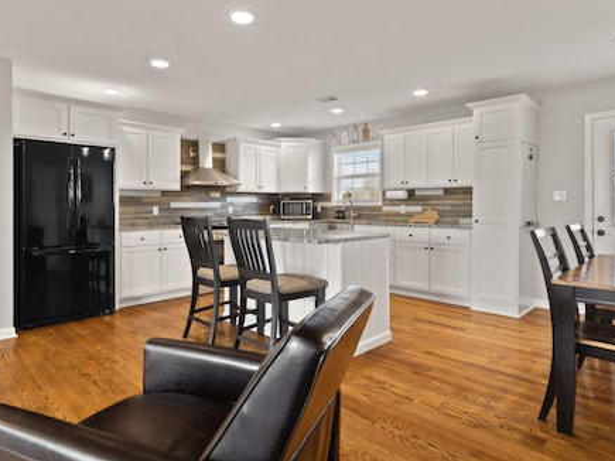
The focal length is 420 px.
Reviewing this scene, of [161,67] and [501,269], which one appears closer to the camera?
[161,67]

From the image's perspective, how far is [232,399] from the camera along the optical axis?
4.88ft

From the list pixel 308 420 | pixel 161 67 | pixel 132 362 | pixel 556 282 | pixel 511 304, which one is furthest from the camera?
pixel 511 304

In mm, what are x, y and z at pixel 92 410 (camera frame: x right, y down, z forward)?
(-1177, 984, 2368)

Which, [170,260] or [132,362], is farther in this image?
[170,260]

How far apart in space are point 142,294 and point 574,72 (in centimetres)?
498

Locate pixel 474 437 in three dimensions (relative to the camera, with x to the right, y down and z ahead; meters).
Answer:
(0.82, 1.01, 2.14)

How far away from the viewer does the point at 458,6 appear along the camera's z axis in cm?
258

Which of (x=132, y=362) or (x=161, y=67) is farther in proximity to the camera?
(x=161, y=67)

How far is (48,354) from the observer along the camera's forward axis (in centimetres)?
325

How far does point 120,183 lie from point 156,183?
1.41ft

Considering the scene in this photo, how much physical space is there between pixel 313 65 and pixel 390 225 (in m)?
2.44

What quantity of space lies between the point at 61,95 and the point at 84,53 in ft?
5.03

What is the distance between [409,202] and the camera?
5.73 meters

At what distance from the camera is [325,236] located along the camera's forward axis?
3.25 m

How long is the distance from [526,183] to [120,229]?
4.49 metres

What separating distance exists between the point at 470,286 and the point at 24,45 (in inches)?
185

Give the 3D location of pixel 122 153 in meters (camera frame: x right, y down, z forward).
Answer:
(-2.13, -0.89, 4.83)

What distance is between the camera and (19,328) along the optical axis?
383 cm

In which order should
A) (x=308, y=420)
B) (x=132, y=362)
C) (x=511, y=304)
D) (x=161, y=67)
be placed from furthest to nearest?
(x=511, y=304)
(x=161, y=67)
(x=132, y=362)
(x=308, y=420)

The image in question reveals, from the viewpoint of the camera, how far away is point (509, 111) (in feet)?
14.1

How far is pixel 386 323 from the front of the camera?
11.7 feet

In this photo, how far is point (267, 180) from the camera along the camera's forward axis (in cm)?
641
